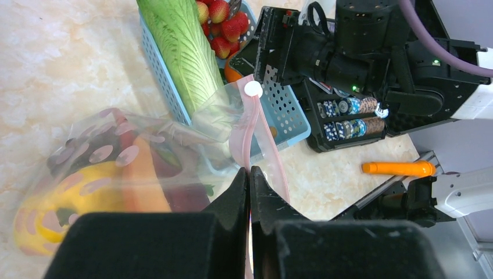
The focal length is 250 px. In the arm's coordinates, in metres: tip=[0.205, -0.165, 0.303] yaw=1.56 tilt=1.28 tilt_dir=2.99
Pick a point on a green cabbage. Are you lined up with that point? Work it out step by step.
Green cabbage: pixel (170, 15)
Spot straight below the gripper: (171, 213)
Offset right in the picture ≈ -0.055 m
Offset up in the picture ≈ 0.251 m
Picture right, in the arm's axes = (cos(yaw), sin(yaw)) = (cos(1.56), sin(1.56)) = (0.011, 1.000)
Picture up, in the arm's axes = (-sin(yaw), cos(yaw)) = (-1.000, 0.011)
Move = offset right * picture right + offset up * picture up = -0.055 * (0.011, 1.000) + 0.251 * (-1.000, 0.011) = (-0.252, -0.052) m
New position = tip + move = (0.205, -0.165) + (-0.252, -0.052) = (-0.047, -0.217) m
Length of the move = sqrt((-0.252)^2 + (-0.052)^2) = 0.257 m
Lined up (within 0.02 m)? 0.257 >= 0.02, so no
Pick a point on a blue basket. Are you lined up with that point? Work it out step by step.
Blue basket: pixel (285, 115)
Spot straight below the gripper: (171, 213)
Offset right in the picture ≈ 0.185 m
Offset up in the picture ≈ 0.189 m
Picture right, in the arm's axes = (cos(yaw), sin(yaw)) = (cos(1.56), sin(1.56)) = (0.011, 1.000)
Picture up, in the arm's axes = (-sin(yaw), cos(yaw)) = (-1.000, 0.011)
Move = offset right * picture right + offset up * picture up = 0.185 * (0.011, 1.000) + 0.189 * (-1.000, 0.011) = (-0.187, 0.187) m
New position = tip + move = (0.205, -0.165) + (-0.187, 0.187) = (0.018, 0.022) m
Length of the move = sqrt((-0.187)^2 + 0.187^2) = 0.264 m
Lined up (within 0.02 m)? 0.264 >= 0.02, so no
